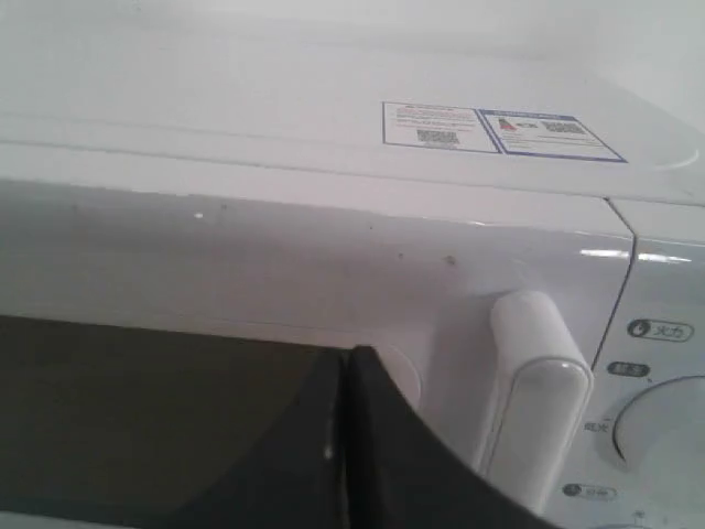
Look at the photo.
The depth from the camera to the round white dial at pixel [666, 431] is 171 mm.
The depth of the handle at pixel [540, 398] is 138 mm.
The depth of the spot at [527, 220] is 156 mm.
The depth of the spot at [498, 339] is 150 mm.
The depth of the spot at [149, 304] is 171 mm.
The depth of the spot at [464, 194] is 169 mm.
